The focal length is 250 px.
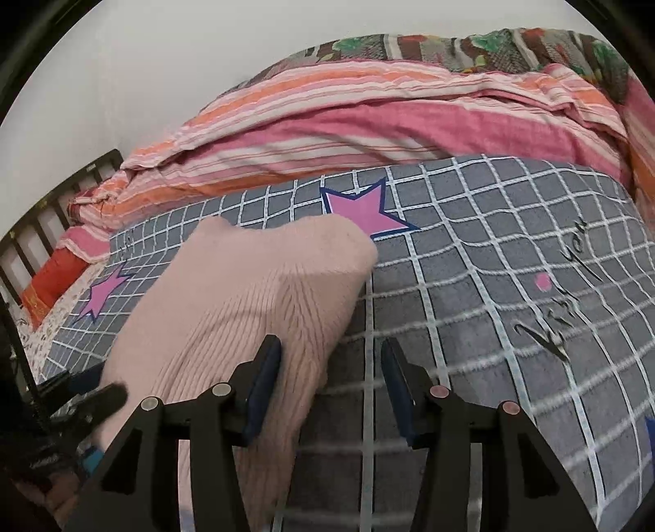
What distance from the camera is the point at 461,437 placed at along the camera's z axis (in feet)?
0.176

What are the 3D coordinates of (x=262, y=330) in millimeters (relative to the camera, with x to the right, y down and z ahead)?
(-36, 26, 125)

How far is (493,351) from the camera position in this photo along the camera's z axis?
0.402 ft

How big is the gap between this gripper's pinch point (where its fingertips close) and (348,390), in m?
0.027

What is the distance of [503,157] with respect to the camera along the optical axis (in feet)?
0.761

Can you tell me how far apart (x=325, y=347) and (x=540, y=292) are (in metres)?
0.166

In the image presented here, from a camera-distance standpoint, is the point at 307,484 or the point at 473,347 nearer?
the point at 307,484

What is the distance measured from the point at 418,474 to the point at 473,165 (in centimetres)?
30.6

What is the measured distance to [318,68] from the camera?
0.310 meters

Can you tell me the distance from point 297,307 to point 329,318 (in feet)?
0.059

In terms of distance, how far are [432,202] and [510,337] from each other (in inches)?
7.19

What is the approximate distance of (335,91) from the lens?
0.276 meters

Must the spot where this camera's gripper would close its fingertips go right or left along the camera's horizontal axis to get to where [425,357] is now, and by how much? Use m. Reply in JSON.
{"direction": "right", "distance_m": 0.053}

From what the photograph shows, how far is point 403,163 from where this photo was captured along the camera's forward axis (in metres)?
0.302

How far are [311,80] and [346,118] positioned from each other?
98 millimetres

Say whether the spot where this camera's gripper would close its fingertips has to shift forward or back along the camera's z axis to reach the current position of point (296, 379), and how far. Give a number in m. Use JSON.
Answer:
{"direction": "back", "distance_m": 0.026}

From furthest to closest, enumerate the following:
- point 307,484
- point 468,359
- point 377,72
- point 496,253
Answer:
point 377,72, point 496,253, point 468,359, point 307,484

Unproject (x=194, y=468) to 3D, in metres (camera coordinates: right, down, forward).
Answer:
(-0.034, 0.046, 0.042)

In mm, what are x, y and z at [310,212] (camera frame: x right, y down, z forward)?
(-26, -80, 296)

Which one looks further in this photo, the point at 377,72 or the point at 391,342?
the point at 377,72

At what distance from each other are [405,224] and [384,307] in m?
0.112

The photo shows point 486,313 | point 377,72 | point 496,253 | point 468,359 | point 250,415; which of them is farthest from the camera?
point 377,72

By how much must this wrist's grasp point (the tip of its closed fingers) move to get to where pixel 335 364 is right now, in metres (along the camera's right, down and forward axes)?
(0.001, 0.016, 0.021)

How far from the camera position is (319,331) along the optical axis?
124 millimetres

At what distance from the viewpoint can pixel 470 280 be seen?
17.2cm

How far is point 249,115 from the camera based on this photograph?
315 mm

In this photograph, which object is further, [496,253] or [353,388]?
[496,253]
